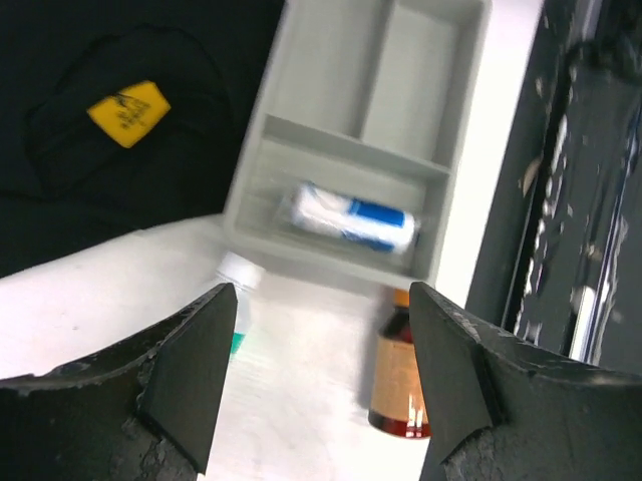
the yellow tag at [127, 114] est. width:
3.1 centimeters
more distant of the shallow grey divided tray at [382, 55] / the bottle at [397, 413]:
the shallow grey divided tray
